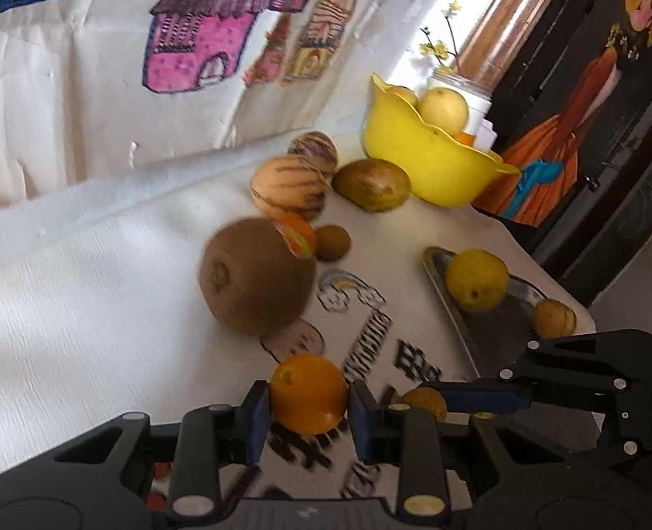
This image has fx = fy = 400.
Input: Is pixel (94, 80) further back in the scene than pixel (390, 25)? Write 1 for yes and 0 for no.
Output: 0
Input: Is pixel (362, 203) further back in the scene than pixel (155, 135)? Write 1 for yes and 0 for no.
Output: 1
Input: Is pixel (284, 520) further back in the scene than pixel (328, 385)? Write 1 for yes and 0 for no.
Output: 0
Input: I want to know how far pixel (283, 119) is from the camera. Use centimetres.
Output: 32.7
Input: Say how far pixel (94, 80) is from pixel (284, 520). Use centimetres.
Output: 17.2
